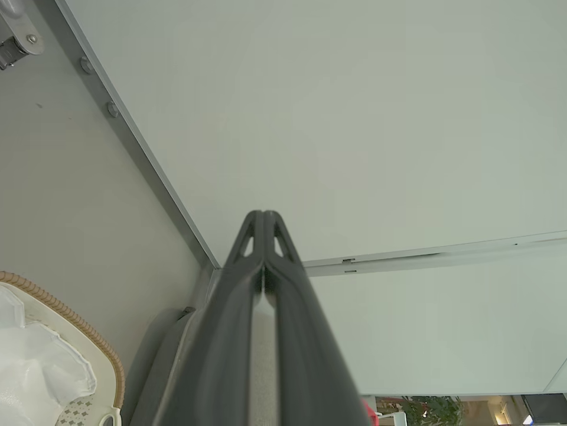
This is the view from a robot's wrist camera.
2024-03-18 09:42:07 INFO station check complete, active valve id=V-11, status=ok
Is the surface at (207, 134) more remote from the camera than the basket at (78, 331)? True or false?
True
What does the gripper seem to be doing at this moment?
Pointing at pale panels, fingers closed
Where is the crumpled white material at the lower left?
Inside the basket
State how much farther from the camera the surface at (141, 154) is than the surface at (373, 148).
0.113 m
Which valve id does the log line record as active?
V-11
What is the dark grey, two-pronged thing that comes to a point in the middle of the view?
It is the gripper's own pair of fingers.
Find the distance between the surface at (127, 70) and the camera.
0.535 m
